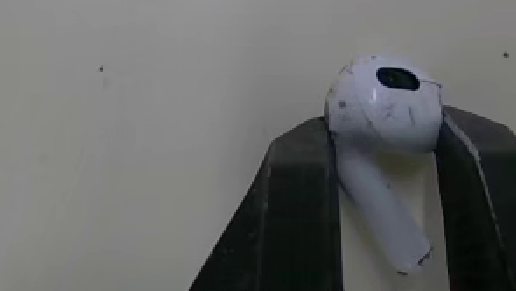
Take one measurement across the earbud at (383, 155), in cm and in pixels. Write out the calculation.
True size ≈ 2.7 cm
Edges: (383, 56), (383, 253)
Size in the image = 253 − 56 = 197 px
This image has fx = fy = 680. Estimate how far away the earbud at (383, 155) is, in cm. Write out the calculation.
Depth = focal length × true size / size in the image = 680 × 2.7 / 197 = 9.3 cm
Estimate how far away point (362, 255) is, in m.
0.102
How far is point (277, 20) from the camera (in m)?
0.108
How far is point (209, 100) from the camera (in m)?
0.106
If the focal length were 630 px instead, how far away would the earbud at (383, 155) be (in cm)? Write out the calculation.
Depth = focal length × true size / size in the image = 630 × 2.7 / 197 = 8.6 cm
